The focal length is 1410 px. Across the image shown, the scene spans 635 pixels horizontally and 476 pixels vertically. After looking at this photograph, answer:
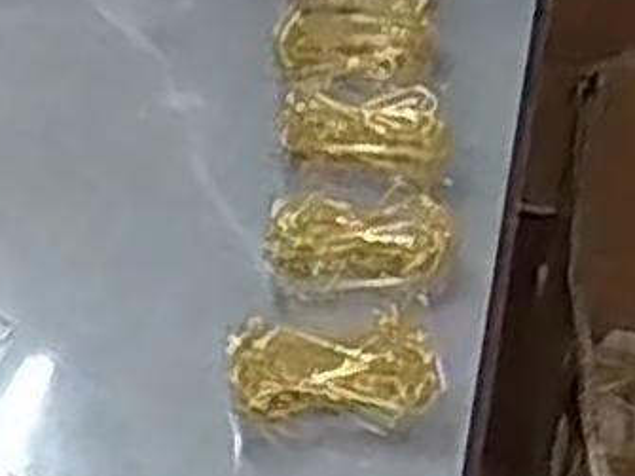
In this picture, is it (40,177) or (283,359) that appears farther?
(40,177)

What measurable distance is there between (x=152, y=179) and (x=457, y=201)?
0.450ft

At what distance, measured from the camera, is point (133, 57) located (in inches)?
28.06

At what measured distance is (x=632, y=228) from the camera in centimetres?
90.4

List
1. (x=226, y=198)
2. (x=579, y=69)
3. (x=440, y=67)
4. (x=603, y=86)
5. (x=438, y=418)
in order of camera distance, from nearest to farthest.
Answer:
1. (x=438, y=418)
2. (x=226, y=198)
3. (x=440, y=67)
4. (x=603, y=86)
5. (x=579, y=69)

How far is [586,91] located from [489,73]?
10.9 cm

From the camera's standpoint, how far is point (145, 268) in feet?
1.88

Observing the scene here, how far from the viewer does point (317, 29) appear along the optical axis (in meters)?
0.70

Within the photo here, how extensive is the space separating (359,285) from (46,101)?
0.22 meters

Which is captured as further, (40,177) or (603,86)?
(603,86)

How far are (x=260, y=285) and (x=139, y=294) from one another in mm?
48

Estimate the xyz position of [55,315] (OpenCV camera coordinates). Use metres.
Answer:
(-0.102, 0.030, 0.550)

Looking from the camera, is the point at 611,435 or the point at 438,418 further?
the point at 611,435

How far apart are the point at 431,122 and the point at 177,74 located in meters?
0.14

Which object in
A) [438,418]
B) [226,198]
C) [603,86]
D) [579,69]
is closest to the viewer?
[438,418]

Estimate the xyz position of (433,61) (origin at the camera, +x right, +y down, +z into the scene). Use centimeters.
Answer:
(5.7, -8.7, 69.1)

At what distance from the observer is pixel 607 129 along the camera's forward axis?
835 millimetres

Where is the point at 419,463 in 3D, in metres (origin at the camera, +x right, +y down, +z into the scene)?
(0.036, 0.078, 0.489)

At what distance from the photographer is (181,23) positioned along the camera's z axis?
28.06 inches

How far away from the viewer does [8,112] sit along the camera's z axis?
0.69m

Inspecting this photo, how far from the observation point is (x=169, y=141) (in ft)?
2.15

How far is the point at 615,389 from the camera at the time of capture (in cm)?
88.6

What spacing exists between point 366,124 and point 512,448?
1.052 feet
